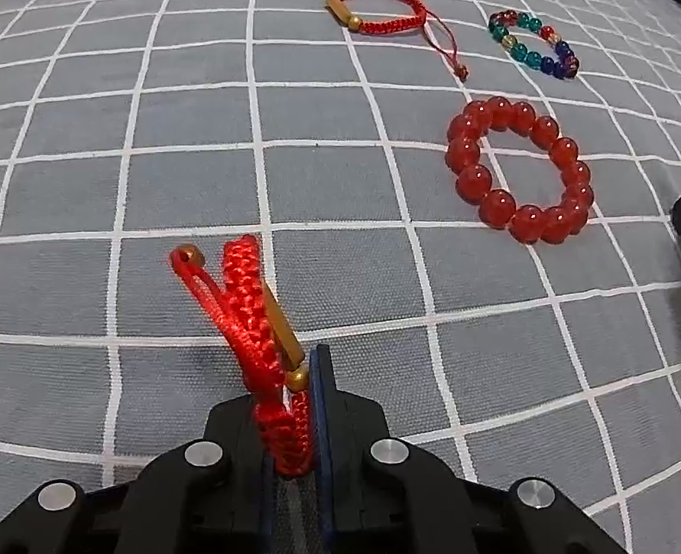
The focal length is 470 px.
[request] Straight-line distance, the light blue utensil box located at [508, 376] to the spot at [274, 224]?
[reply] I don't see any light blue utensil box in this image.
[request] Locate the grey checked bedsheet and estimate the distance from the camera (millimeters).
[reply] [144, 95], 176 mm
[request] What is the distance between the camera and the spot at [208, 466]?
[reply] Seen from the camera, the spot at [208, 466] lies at a depth of 72 mm.
